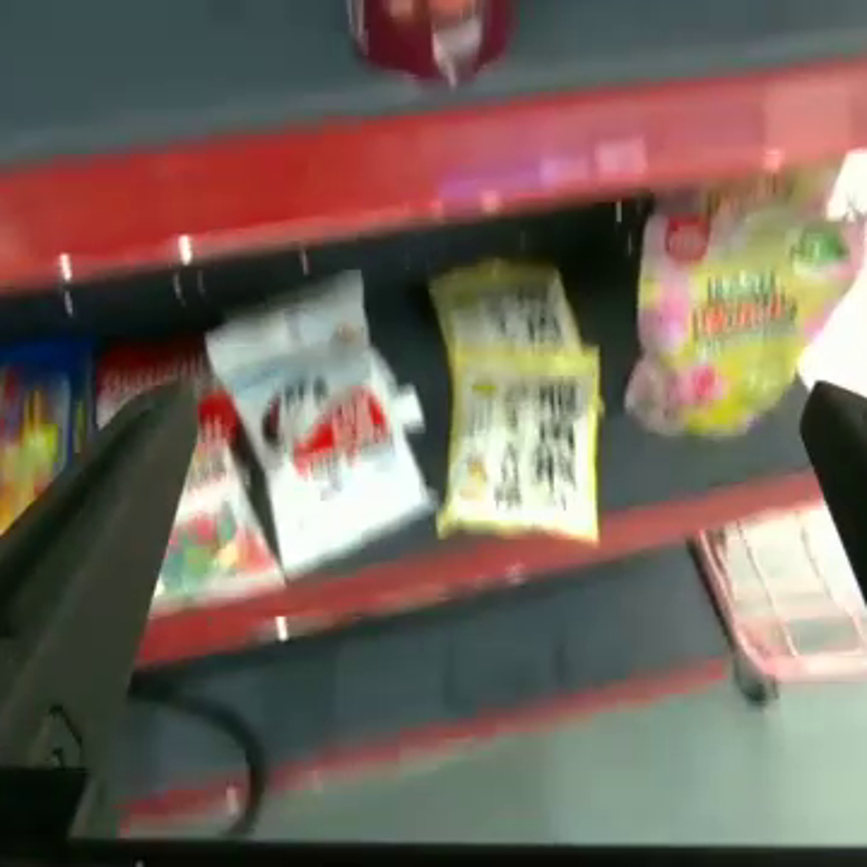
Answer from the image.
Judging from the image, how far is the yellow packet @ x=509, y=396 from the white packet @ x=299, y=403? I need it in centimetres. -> 18.4
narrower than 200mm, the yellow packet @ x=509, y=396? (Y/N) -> Y
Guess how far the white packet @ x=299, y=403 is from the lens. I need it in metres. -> 0.670
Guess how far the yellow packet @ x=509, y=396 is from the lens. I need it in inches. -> 27.9
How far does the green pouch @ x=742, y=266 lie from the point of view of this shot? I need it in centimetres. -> 60.6
